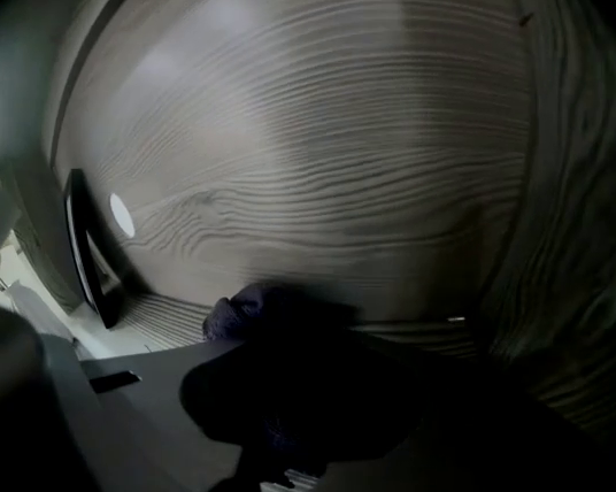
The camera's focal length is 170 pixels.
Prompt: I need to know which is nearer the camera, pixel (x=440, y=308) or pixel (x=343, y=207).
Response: pixel (x=343, y=207)

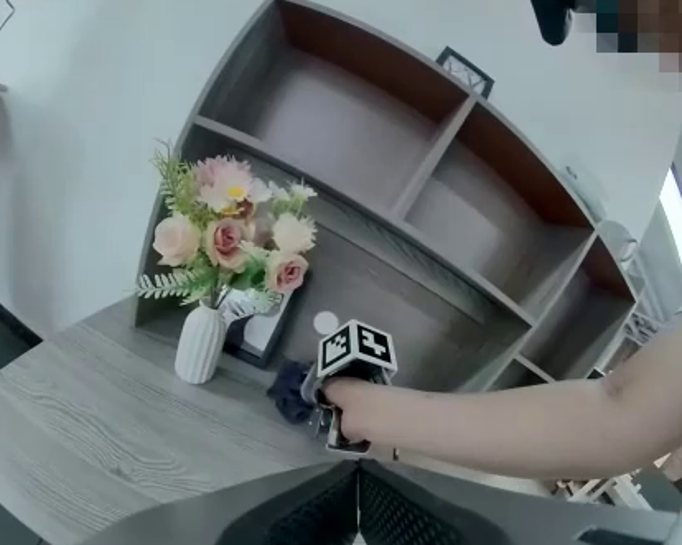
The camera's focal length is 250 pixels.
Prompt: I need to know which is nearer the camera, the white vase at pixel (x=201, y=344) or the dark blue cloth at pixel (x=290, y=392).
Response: white vase

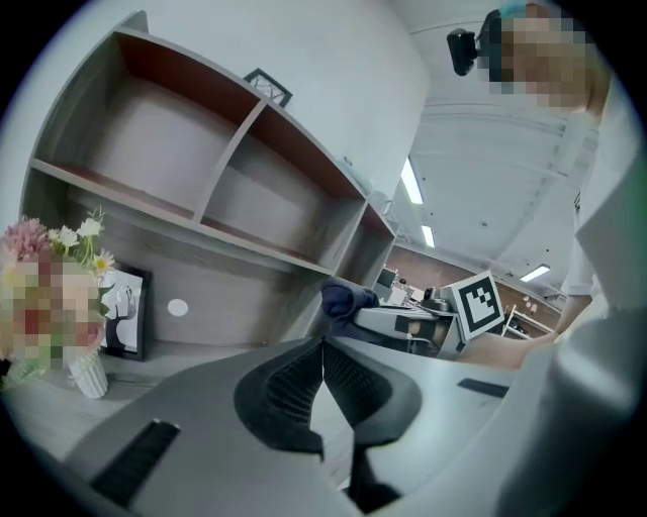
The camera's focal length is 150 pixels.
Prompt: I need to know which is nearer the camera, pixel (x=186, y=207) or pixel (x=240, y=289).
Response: pixel (x=186, y=207)

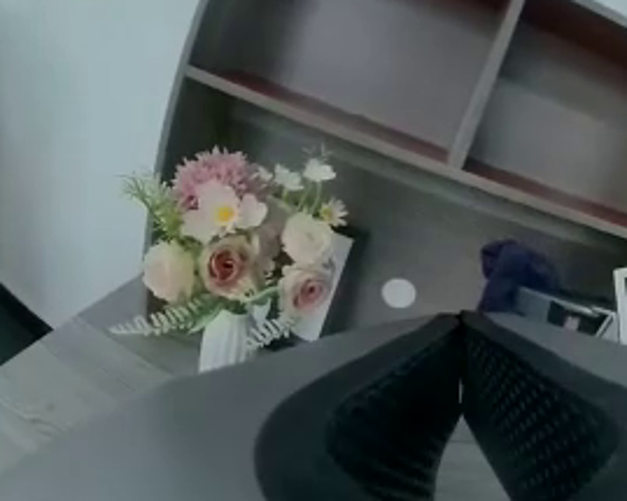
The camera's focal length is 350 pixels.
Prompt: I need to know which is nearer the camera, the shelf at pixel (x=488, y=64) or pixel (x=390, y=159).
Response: shelf at pixel (x=488, y=64)

